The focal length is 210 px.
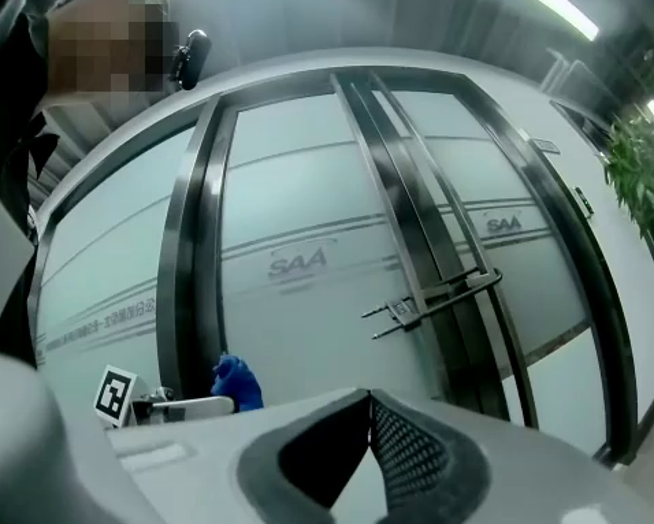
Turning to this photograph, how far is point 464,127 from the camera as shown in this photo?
2.961ft

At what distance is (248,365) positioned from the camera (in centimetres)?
55.6

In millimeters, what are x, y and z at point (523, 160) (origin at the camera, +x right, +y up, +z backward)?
(1005, 594, -758)

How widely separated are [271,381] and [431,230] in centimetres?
68.4

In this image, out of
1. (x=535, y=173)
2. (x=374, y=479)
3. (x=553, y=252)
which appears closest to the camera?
(x=374, y=479)

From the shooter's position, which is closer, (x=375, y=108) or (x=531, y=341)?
(x=531, y=341)

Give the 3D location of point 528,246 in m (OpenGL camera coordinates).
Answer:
(0.796, 0.088, -0.591)

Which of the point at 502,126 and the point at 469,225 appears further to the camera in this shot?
the point at 502,126

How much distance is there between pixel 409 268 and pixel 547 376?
66.3 centimetres

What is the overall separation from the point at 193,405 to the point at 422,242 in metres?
0.66

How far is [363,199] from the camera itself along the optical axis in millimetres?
735

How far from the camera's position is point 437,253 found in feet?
1.96

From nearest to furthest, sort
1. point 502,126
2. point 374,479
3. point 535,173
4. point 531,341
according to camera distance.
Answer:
point 374,479 → point 531,341 → point 535,173 → point 502,126

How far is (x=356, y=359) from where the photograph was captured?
0.53m

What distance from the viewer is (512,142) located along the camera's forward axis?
2.650 feet

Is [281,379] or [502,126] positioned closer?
[281,379]

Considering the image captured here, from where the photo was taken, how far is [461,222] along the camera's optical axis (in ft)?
1.85

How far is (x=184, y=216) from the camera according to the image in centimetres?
73.4

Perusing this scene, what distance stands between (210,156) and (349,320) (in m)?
0.98

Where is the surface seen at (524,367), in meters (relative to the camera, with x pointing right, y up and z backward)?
(0.531, -0.282, -0.357)

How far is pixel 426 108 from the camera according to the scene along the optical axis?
98.3 centimetres

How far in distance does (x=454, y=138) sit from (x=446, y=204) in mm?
495

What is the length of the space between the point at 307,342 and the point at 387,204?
497 mm
